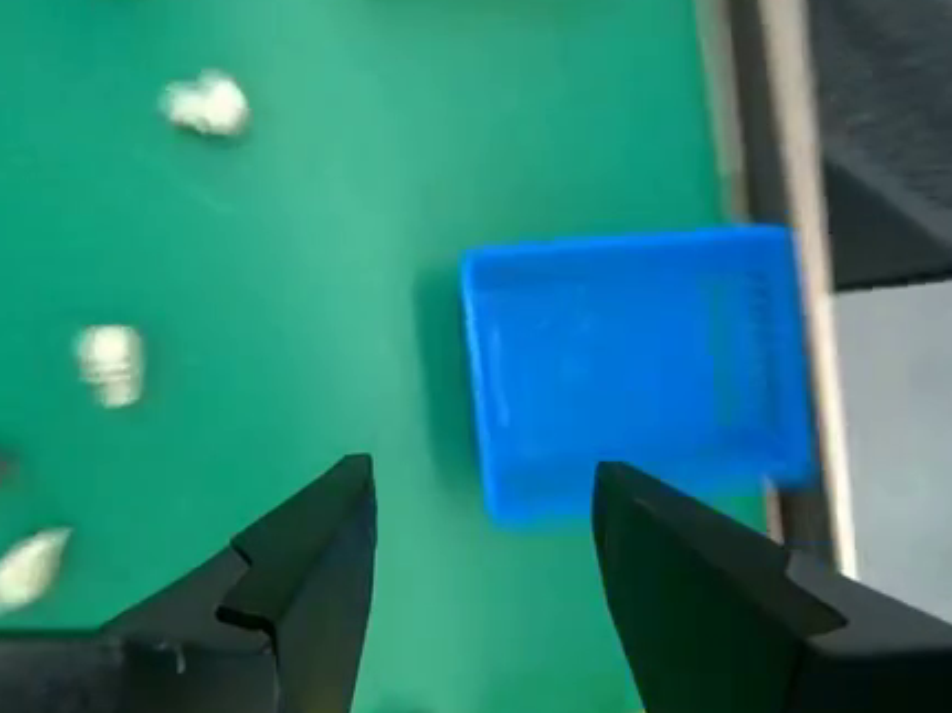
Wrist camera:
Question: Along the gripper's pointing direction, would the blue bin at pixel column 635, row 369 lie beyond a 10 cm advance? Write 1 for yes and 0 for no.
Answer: 1

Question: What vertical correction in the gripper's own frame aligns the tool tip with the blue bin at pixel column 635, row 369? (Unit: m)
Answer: Down: 0.070 m

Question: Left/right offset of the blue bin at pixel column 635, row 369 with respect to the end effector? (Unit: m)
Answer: Right: 0.095 m

